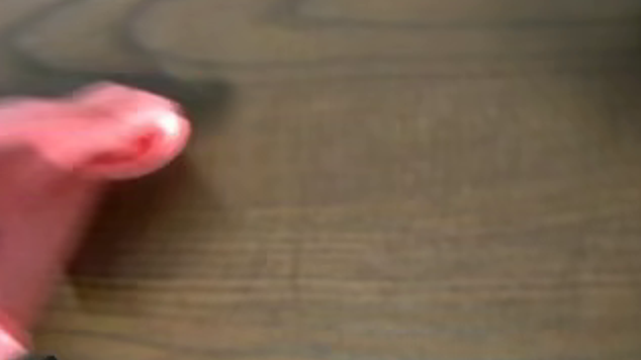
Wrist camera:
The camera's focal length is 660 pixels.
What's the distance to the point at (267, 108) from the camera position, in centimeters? 37.3 centimeters.
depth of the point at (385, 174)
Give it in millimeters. 339 millimeters.
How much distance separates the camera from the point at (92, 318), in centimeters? 37.6 centimeters.
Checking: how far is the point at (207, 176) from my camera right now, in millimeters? 375 millimeters.
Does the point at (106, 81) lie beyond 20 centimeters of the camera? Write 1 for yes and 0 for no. 1
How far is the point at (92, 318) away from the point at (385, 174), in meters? 0.181 meters.
